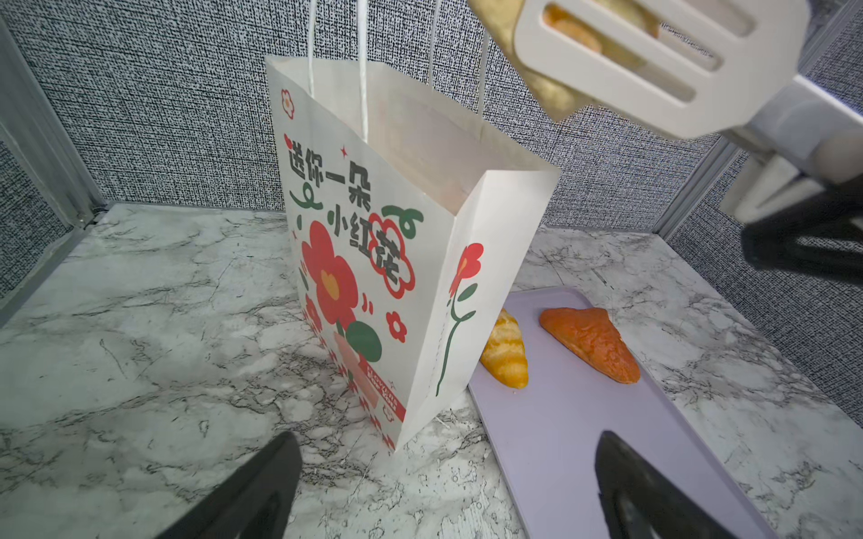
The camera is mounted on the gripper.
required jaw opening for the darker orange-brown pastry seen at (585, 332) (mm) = 65
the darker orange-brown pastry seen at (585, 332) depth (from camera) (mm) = 422
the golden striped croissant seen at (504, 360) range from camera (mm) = 372
